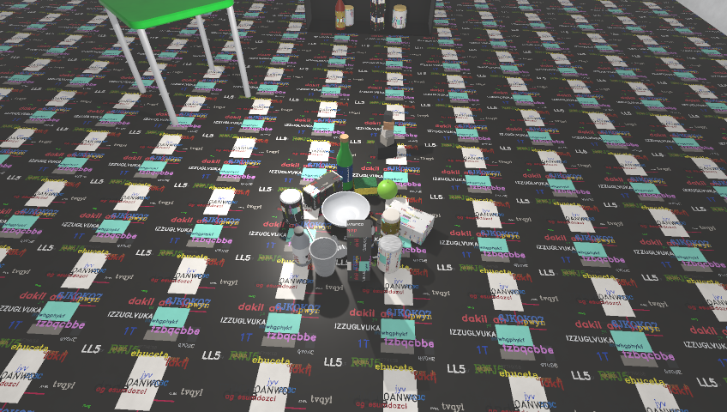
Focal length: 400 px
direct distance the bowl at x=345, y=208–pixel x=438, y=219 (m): 0.34
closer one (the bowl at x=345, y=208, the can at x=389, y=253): can
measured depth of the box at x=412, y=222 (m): 1.35
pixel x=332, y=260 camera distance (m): 1.20
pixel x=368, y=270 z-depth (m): 1.22
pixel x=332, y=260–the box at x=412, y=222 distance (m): 0.32
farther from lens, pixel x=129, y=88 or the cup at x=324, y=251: pixel x=129, y=88
